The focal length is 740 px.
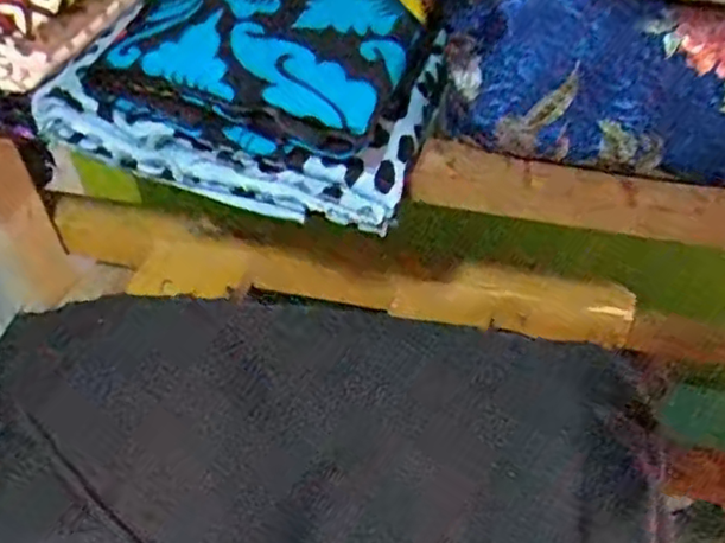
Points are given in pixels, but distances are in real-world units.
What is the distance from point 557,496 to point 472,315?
0.171 m

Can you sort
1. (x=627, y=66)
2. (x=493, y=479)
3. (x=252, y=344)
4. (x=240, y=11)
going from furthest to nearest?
1. (x=252, y=344)
2. (x=493, y=479)
3. (x=240, y=11)
4. (x=627, y=66)

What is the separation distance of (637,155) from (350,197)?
15.4 centimetres

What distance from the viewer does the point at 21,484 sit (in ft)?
1.671

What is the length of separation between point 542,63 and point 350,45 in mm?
101

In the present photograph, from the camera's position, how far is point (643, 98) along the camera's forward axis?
38.6 cm

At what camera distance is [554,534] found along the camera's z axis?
0.535m

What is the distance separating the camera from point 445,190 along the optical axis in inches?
17.15

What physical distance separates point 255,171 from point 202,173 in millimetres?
30

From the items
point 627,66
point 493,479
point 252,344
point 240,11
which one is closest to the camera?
point 627,66

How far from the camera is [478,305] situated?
63.5 cm

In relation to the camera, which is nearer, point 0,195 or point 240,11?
point 240,11

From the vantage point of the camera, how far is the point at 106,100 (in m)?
0.412

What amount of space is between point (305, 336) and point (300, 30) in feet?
0.959

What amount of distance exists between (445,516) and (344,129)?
0.322 metres

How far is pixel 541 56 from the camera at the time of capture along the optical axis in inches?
15.26

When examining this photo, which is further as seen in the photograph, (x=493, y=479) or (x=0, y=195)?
(x=0, y=195)

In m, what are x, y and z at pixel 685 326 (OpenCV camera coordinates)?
(0.284, 0.050, 0.643)

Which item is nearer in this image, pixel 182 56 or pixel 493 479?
pixel 182 56

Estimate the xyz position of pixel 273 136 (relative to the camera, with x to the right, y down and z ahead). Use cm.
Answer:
(-4.4, -6.6, 39.5)

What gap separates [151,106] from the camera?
0.404 metres

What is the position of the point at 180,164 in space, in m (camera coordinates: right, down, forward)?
(-0.097, -0.055, 0.419)

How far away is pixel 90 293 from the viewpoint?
73.7cm
